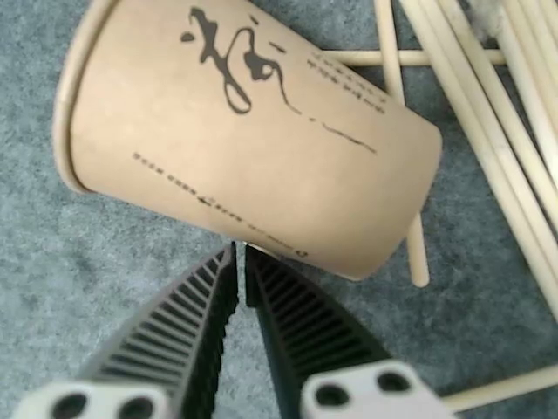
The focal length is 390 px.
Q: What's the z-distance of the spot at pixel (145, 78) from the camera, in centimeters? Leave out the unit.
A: 8.8
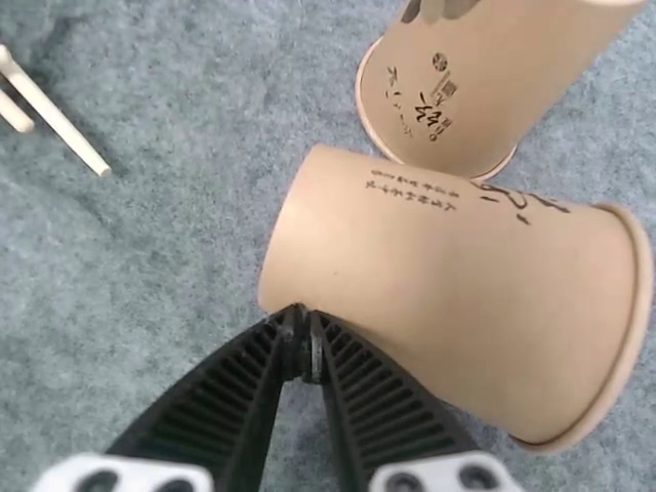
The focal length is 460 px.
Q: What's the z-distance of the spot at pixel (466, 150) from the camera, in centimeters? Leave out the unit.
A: 16.3
